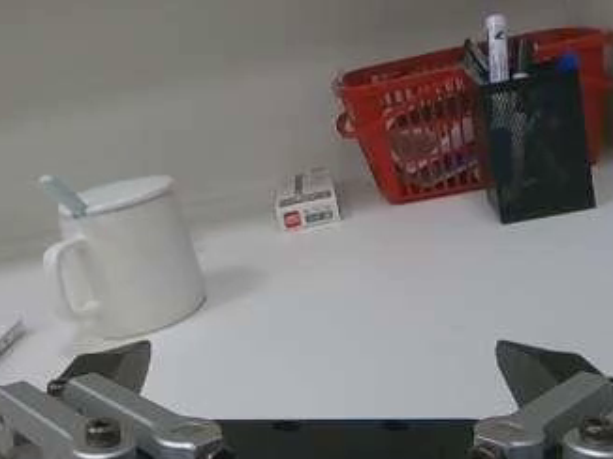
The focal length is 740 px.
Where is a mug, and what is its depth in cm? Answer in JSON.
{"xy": [123, 269], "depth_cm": 49.9}
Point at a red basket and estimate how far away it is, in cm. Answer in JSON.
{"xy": [410, 113], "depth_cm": 64.3}
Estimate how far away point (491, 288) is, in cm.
46.0
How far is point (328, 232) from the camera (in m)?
0.652
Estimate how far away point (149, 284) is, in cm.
50.5
